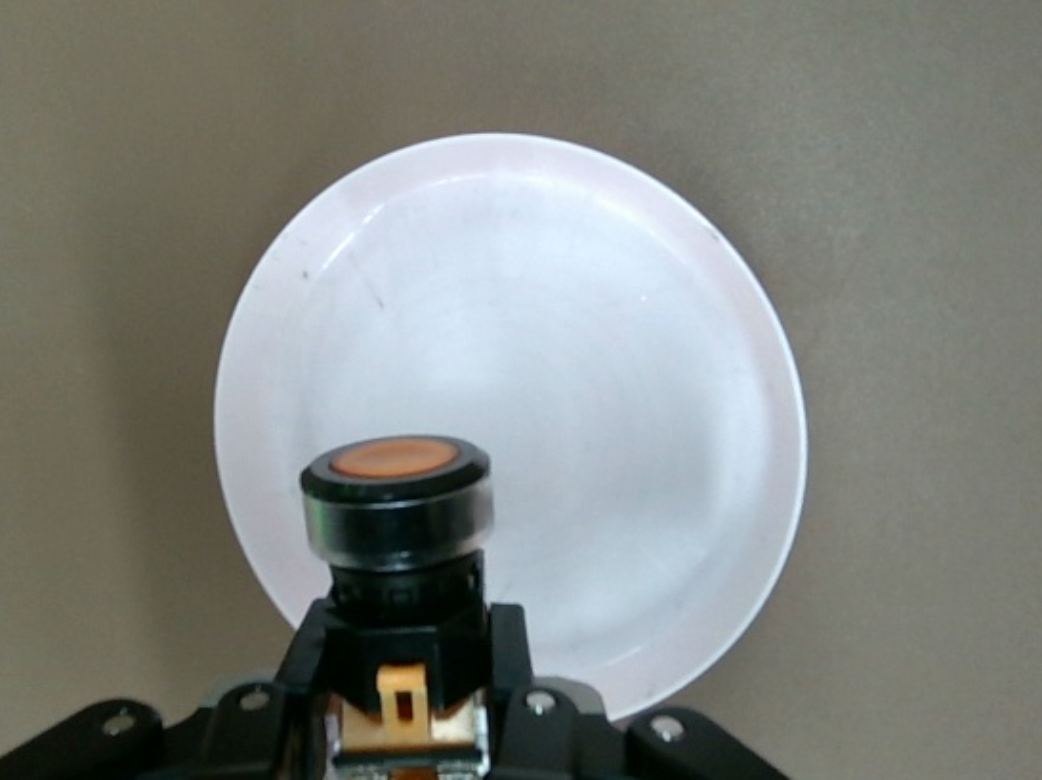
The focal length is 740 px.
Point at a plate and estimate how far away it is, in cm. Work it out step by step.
Position in the image: (510, 292)
Edges: (229, 325), (803, 491)
Span in the image = √((803 - 229)² + (491 - 325)²) = 598 px
Physical span ≈ 18.4 cm
Depth = focal length · physical span / span in the image = 740 · 18.4 / 598 = 22.8 cm
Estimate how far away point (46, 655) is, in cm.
30.6
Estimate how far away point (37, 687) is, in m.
0.310
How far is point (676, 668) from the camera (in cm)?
21.8
